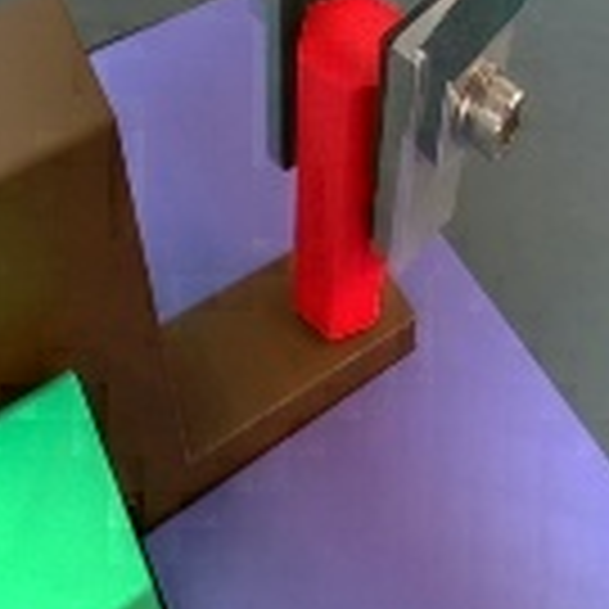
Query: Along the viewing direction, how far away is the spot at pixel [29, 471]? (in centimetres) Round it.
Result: 10 centimetres.
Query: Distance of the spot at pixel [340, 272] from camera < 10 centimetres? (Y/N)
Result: N.
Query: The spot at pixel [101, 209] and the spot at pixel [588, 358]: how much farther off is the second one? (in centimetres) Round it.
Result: 14 centimetres.
